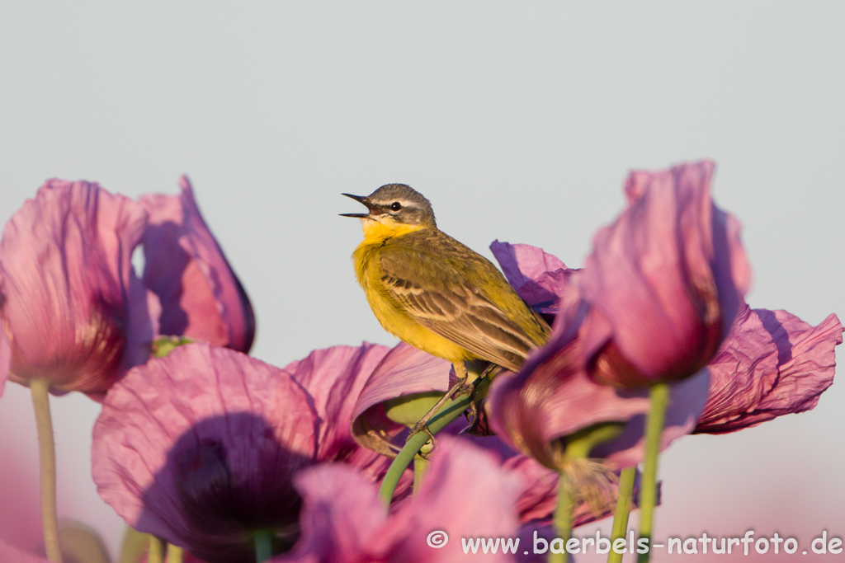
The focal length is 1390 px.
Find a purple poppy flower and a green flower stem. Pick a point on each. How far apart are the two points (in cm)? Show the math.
Purple poppy flower: at (663, 281), depth ≈ 46.4 cm
Green flower stem: at (417, 445), depth ≈ 51.6 cm
Gap in the image plane ≈ 10.2 cm
Depth gap = 51.6 - 46.4 = 5.2 cm
Distance = sqrt(gap in the image plane^2 + depth gap^2) = sqrt(10.2^2 + 5.2^2) = 11.4 cm
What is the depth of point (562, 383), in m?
0.486
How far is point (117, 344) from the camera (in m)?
0.573
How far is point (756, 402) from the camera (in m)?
0.589
